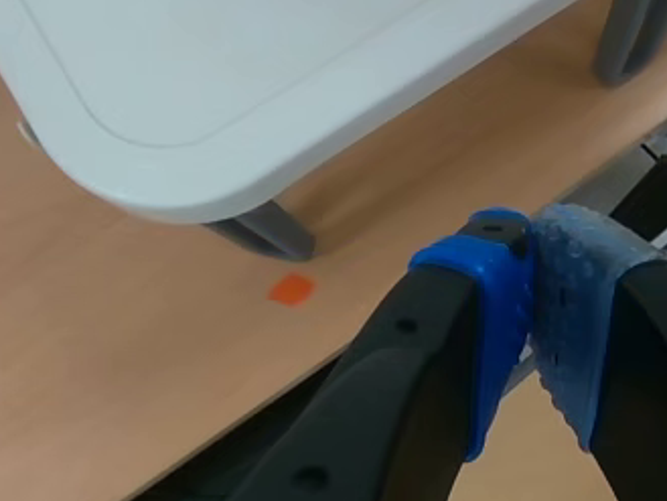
- Where along the depth axis is pixel (361, 420), counting from the camera (m)? Digits only.
= 0.078
- How distant is pixel (361, 420) from pixel (520, 49) (m)? Digits only.
= 0.464
- Work out how far pixel (51, 86) is from the camera's viewpoint. (Unit: m) Digits only.
= 0.312
